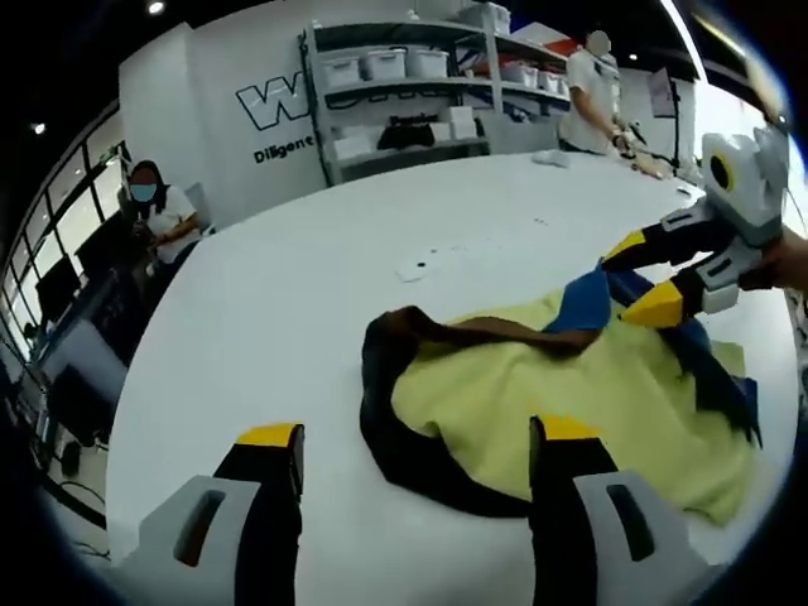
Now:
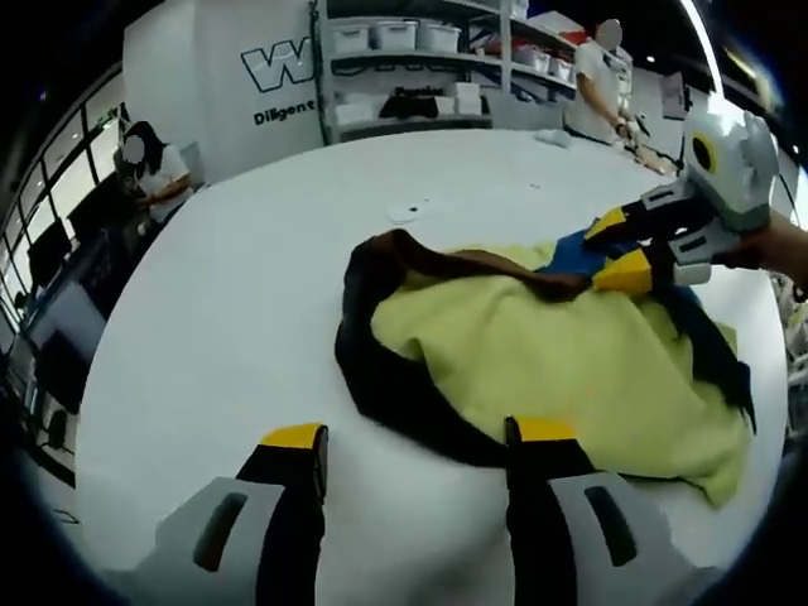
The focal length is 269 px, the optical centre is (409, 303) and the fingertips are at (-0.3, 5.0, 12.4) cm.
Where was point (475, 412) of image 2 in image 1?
[489, 474]
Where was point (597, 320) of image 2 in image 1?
[602, 372]
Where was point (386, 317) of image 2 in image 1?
[406, 394]
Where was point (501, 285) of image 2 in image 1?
[512, 353]
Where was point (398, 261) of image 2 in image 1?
[411, 333]
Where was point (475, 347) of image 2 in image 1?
[487, 419]
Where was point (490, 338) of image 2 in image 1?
[504, 407]
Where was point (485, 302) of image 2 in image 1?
[498, 371]
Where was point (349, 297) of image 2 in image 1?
[368, 372]
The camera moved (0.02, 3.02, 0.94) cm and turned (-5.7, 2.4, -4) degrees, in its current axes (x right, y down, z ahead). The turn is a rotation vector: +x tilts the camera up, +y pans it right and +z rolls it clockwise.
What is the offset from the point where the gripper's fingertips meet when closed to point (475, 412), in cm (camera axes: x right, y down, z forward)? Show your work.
Same point in image 1: (489, 474)
Lens distortion: too large to triangulate
Estimated depth ≈ 12.0 cm
Right of the camera ≈ 3.2 cm
Down from the camera ≈ 5.3 cm
Offset = (right, down, depth) - fingertips = (3.2, 5.3, 12.0) - (-0.3, 5.0, 12.4) = (3.5, 0.3, -0.4) cm
Between the fingers? maybe
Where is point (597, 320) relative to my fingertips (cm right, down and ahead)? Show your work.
Same point in image 1: (602, 372)
Lens distortion: too large to triangulate
Estimated depth ≈ 14.2 cm
Right of the camera ≈ 12.1 cm
Down from the camera ≈ 1.1 cm
Offset = (right, down, depth) - fingertips = (12.1, 1.1, 14.2) - (-0.3, 5.0, 12.4) = (12.4, -3.9, 1.8) cm
Between the fingers? no
